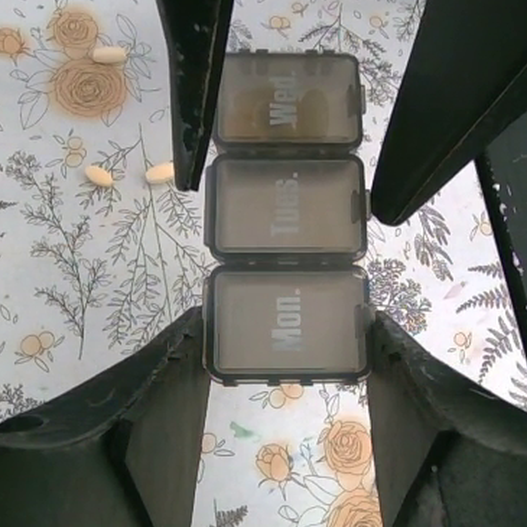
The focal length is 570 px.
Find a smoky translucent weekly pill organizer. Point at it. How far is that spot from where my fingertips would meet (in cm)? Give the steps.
Where the fingertips would meet: at (286, 325), depth ≈ 14.9 cm
Smoky translucent weekly pill organizer: at (296, 210), depth ≈ 13.8 cm
Forward = object depth − fingertip depth = 13.8 − 14.9 = -1.1 cm
Right of the fingertips ≈ 0.3 cm
Down from the fingertips ≈ -3.0 cm
Total distance = √(forward² + right² + down²) = √((-1.1)² + 0.3² + (-3.0)²) = 3.2 cm
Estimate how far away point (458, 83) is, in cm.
10.7
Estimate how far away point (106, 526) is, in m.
0.066
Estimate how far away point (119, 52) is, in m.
0.335
